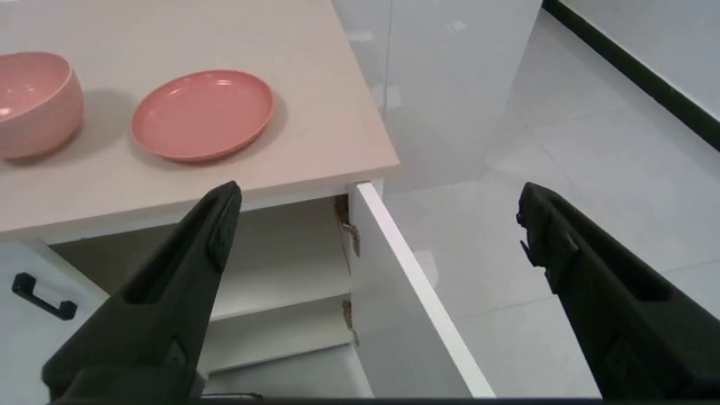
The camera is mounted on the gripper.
Prompt: Give me the range from the camera to the open cabinet door near <416, 304>. I need it in metres.
Response: 0.334

Prompt: Give an estimate of the distance between the open cabinet door near <416, 304> and pixel <144, 163>. I need it in metres.
Response: 0.328

Prompt: At what distance from the camera does the white shelf near <281, 264> appear? I need it in metres.
Response: 0.723

Prompt: Who's farther from the camera here, pixel <565, 144> or pixel <704, 348>?
Response: pixel <565, 144>

Prompt: Could you estimate how far pixel <669, 108> is from the camera? I need it in metres.
Response: 1.563

